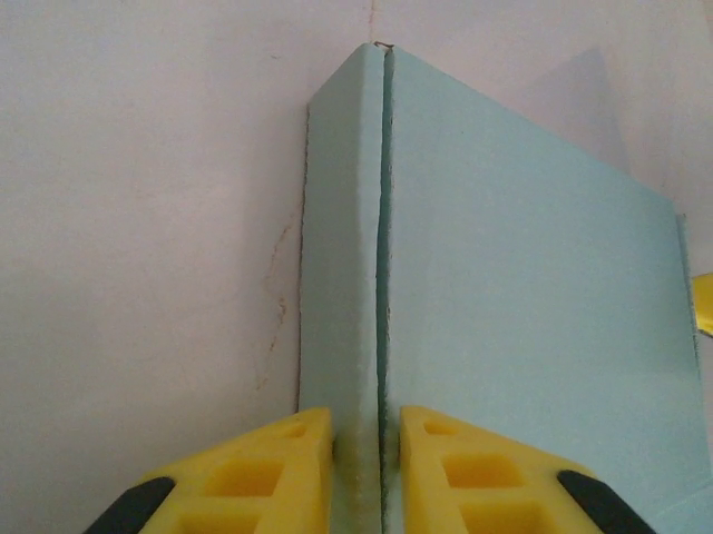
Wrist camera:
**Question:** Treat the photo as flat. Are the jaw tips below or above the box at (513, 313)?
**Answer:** below

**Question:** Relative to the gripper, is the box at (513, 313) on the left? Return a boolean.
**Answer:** false

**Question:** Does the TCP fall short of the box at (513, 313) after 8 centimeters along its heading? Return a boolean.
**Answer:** false

